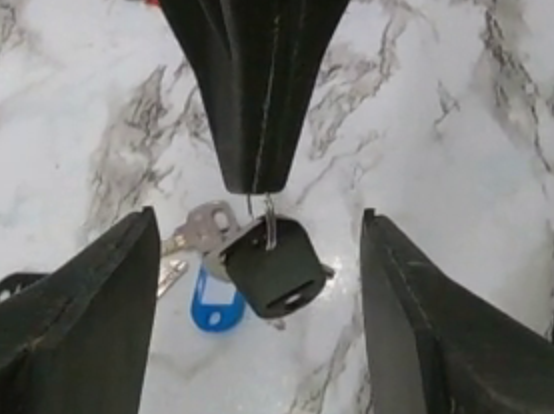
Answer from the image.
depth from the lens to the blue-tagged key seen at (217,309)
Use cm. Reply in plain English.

Measured from the camera, the blue-tagged key seen at (217,309) is 32.8 cm away.

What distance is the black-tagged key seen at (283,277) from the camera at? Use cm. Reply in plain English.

The estimated depth of the black-tagged key seen at (283,277) from the camera is 19.0 cm.

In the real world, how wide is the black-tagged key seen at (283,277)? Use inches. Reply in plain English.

To fit around the black-tagged key seen at (283,277), the fingers should spread 0.8 in.

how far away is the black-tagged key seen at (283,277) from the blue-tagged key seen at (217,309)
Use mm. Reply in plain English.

In the real scene, the blue-tagged key seen at (217,309) and the black-tagged key seen at (283,277) are separated by 146 mm, point to point.

